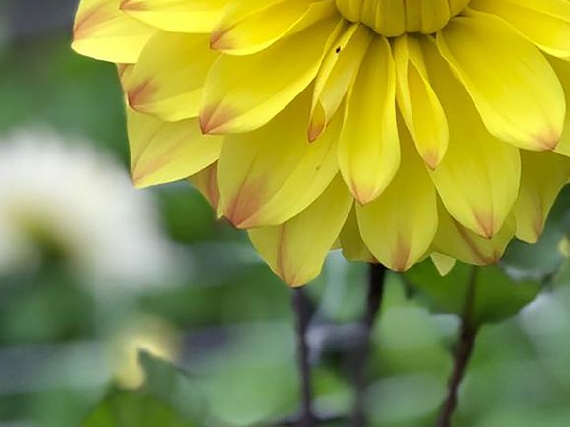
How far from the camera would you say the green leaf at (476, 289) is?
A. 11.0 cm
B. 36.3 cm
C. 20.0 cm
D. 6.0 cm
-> B
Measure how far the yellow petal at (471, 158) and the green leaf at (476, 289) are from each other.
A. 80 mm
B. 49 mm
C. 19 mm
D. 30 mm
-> B
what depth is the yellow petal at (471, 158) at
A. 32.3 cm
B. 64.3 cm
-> A
